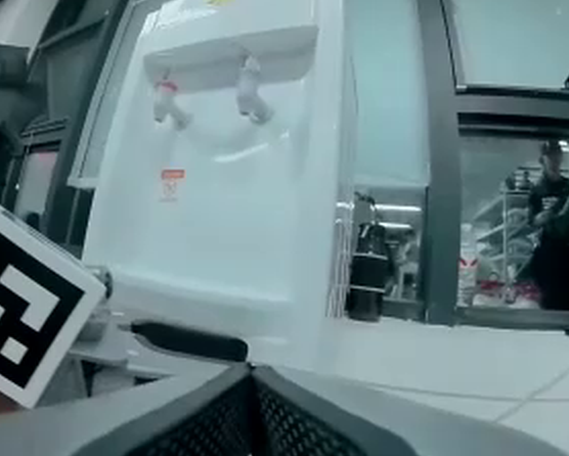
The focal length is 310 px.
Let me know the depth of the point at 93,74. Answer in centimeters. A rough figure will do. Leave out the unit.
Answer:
137
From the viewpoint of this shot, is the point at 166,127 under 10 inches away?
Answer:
No.
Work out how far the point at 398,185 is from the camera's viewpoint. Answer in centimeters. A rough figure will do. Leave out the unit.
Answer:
93
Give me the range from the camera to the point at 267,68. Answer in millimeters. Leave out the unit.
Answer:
340
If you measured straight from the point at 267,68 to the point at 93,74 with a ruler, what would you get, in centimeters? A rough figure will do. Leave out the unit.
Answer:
156
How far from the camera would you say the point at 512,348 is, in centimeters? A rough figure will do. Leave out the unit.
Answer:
55
